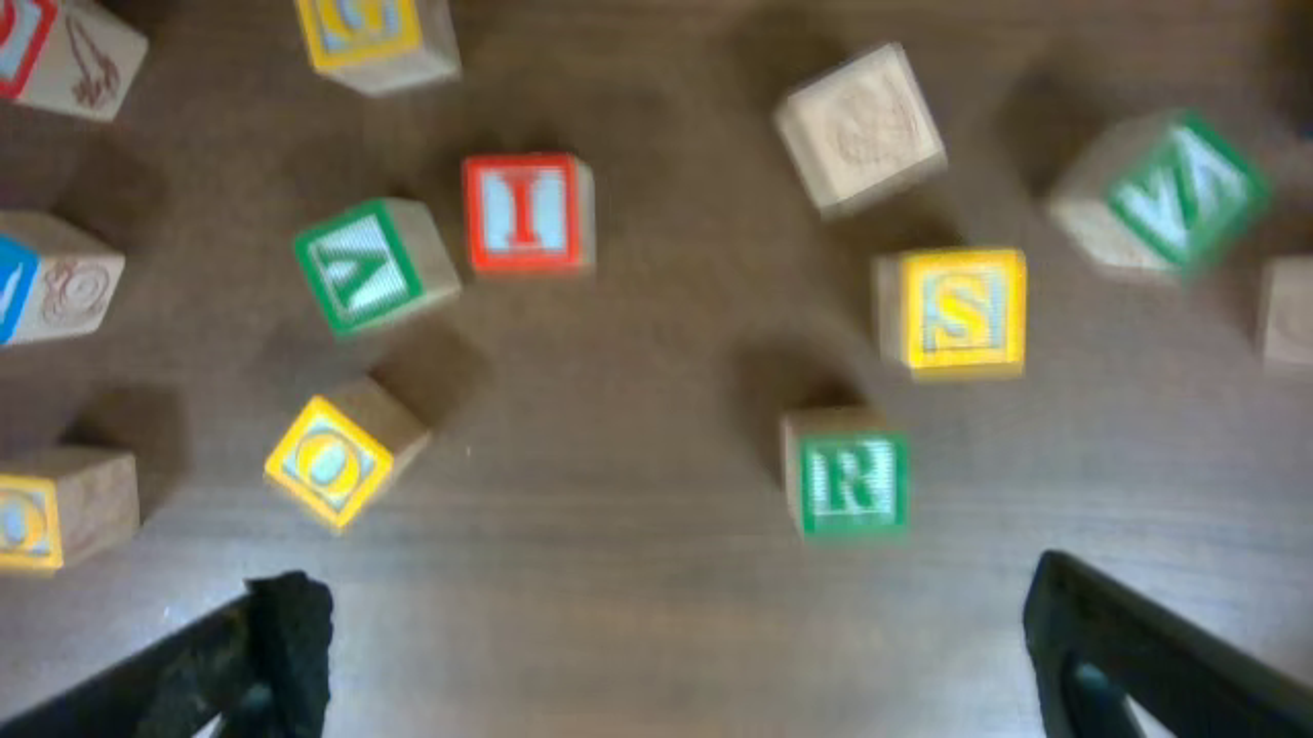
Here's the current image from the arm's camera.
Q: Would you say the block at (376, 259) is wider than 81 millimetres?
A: No.
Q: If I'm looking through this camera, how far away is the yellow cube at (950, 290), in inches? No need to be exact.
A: 7 inches.
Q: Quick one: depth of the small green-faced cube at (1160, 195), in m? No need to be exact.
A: 0.17 metres.
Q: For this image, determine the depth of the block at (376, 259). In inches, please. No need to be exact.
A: 7 inches.
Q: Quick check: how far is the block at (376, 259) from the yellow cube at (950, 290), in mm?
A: 158 millimetres.
